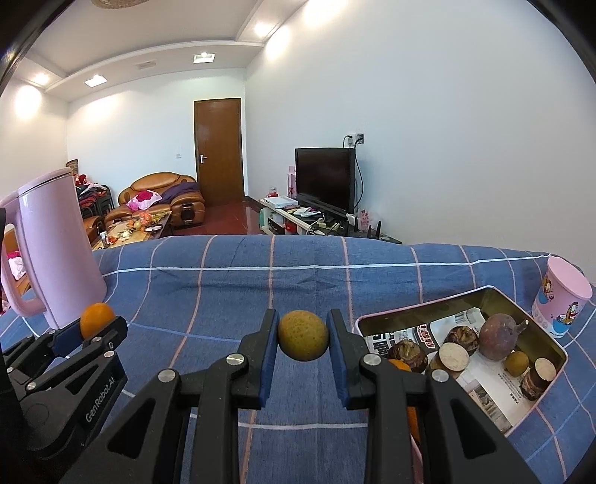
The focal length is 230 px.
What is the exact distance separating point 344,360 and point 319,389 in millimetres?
116

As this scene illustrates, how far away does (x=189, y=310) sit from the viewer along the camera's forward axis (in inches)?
9.76

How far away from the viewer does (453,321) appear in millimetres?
217

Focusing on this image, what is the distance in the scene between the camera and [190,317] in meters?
0.241

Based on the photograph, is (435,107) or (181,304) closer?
(181,304)

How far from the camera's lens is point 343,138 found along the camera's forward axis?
1575mm

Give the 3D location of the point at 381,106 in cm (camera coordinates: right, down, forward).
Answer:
(51.9, -95.9, 116.8)

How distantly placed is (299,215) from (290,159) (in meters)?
1.021

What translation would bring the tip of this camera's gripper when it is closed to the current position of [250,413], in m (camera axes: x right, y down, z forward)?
(-0.040, 0.085, 0.016)

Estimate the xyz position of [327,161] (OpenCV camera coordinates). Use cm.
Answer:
(20.2, -69.4, 157.1)

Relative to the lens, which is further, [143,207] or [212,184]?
[212,184]

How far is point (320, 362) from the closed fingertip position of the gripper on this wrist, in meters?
0.091

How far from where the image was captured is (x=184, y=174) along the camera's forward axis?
352.1 centimetres

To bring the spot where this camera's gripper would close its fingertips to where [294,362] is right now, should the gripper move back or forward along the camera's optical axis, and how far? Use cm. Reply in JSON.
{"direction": "forward", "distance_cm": 6.5}

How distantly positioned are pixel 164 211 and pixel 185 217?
33.88 inches

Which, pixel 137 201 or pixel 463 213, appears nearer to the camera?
pixel 463 213

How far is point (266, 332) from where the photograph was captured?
0.093 meters

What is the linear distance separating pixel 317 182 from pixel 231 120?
301.0cm

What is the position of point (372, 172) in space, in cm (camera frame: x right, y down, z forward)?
(48.1, -56.0, 141.0)

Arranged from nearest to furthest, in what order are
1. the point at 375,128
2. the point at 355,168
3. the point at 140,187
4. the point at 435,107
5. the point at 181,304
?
1. the point at 181,304
2. the point at 435,107
3. the point at 375,128
4. the point at 355,168
5. the point at 140,187

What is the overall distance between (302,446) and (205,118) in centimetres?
448.8

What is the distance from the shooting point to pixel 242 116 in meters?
3.636

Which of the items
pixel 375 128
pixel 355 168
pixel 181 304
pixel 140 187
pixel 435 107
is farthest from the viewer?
pixel 140 187

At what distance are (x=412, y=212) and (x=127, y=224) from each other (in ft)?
7.217

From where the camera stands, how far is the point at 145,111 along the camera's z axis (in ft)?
8.904

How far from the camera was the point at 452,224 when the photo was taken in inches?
38.61

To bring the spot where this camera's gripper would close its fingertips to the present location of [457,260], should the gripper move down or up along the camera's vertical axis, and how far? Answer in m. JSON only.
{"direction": "up", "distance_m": 0.032}
